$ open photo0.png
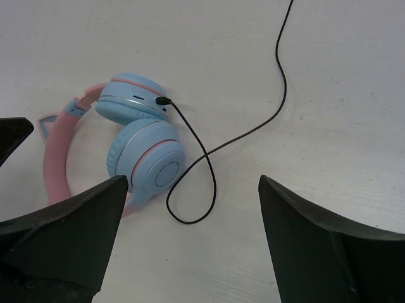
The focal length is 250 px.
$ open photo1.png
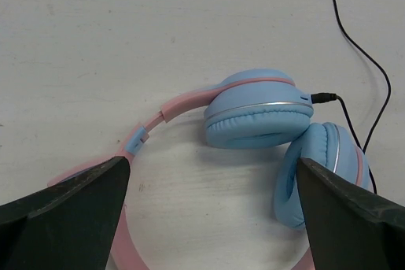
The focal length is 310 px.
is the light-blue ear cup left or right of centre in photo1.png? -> right
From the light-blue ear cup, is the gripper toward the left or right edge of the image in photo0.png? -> right
